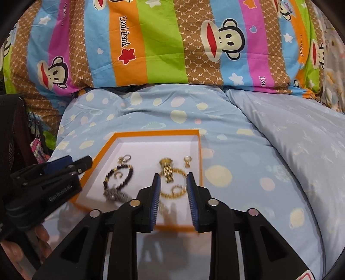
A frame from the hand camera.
> How far is the silver watch seen at (114, 194) from where the picture was taken (cm)?
18.5
> Looking at this photo, is the striped monkey-print pillow seen at (172, 43) farther from the camera than the gold watch seen at (167, 170)? (Y/N)
Y
> Which is farther from the spot the photo was taken from, the earring seen at (188, 161) or point (225, 184)?
earring seen at (188, 161)
> How far back from the lens is point (284, 140) (cm)?
21.6
> Please tell me the depth of point (122, 74) as seen from the camera. Answer in cm.
43.9
> Please estimate how far point (149, 30) lies from point (270, 115). Answer in cm.
50.1
> Tell which is farther away: point (124, 98) or point (270, 115).
point (124, 98)
> Find the real distance, not the image one, between the gold watch seen at (167, 170) and the silver watch seen at (114, 194). Answer in cm.
9.8
